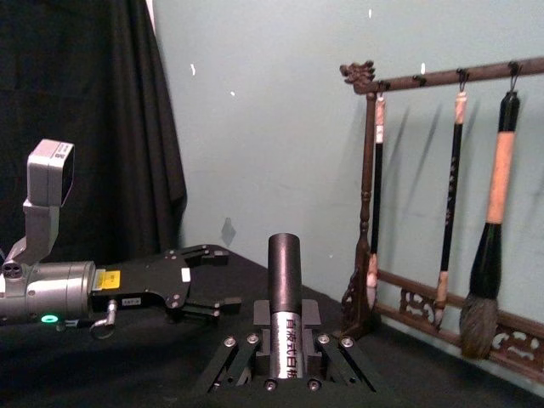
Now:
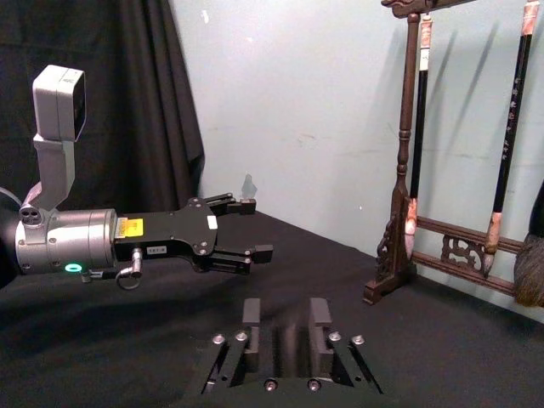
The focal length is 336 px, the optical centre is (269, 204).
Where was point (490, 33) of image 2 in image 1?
[436, 112]
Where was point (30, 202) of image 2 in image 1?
[13, 258]
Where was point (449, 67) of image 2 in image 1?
[404, 136]
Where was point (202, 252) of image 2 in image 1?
[174, 304]
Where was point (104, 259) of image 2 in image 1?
[80, 311]
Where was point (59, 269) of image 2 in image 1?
[35, 321]
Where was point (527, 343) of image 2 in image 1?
[476, 394]
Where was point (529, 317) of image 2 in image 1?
[479, 367]
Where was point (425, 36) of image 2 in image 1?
[379, 115]
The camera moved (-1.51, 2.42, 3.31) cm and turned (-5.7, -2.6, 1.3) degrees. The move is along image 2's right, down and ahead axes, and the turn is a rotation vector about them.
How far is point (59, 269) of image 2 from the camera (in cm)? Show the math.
In image 1: (35, 321)
Lens distortion: small
Corrected for the turn = (35, 321) rotated by (5.7, 2.6, -1.3) degrees = (65, 287)
Parallax in y = 287 − 269 = 18 px
Pixels from centre = 287 − 204 = 83 px
Depth = (focal length × move down − pixels from centre × move ahead) / parallax = (336 × 2.42 − 83 × 3.31) / 18 = (813.12 − 274.73) / 18 = 538.39 / 18 = 29.9 cm
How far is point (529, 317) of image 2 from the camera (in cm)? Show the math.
In image 1: (479, 367)
Lens distortion: small
Corrected for the turn = (479, 367) rotated by (5.7, 2.6, -1.3) degrees = (495, 327)
Parallax in x = 495 − 529 = -34 px
Pixels from centre = 495 − 269 = 226 px
Depth = (focal length × move right − pixels from centre × move ahead) / parallax = (336 × (-1.51) − 226 × 3.31) / (-34) = (-507.36 − 748.06) / (-34) = -1255.42 / (-34) = 36.9 cm
